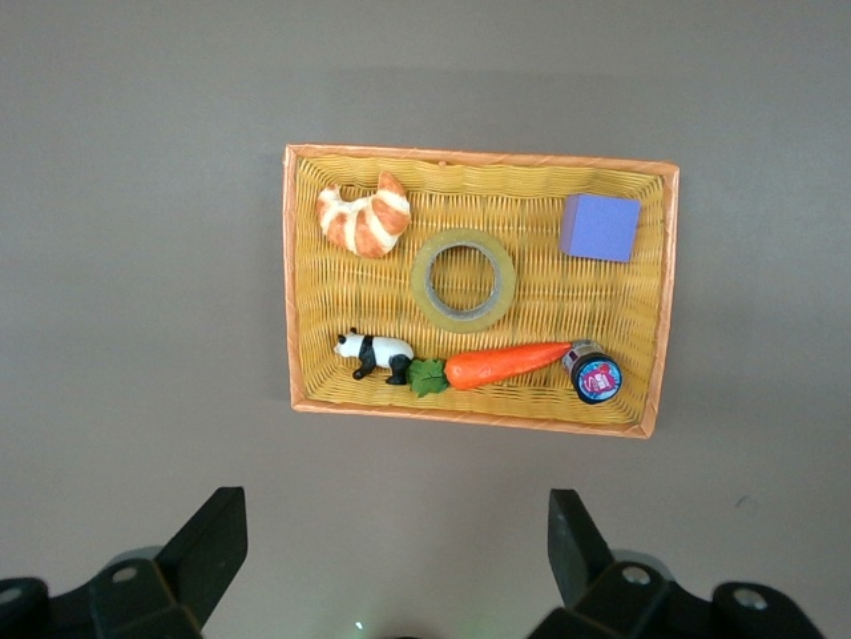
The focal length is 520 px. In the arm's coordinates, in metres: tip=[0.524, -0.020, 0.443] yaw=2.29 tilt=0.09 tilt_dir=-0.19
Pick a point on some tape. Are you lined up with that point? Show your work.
Tape: at (447, 318)
Where the gripper would land: (447, 326)
Gap right in the image ≈ -0.001 m
Gap up in the image ≈ 0.010 m
Image right, in the arm's axes = (cos(yaw), sin(yaw)) = (cos(2.29), sin(2.29)) = (-0.659, 0.752)
Image up, in the arm's axes = (-sin(yaw), cos(yaw)) = (-0.752, -0.659)
Move = gap right × image right + gap up × image up = -0.001 × (-0.659, 0.752) + 0.010 × (-0.752, -0.659) = (-0.007, -0.007) m
Target = tip + move = (0.524, -0.020) + (-0.007, -0.007) = (0.517, -0.027) m
Distance to move = √((-0.007)² + (-0.007)²) = 0.010 m
Lined up (within 0.02 m)? 0.010 < 0.02, so yes
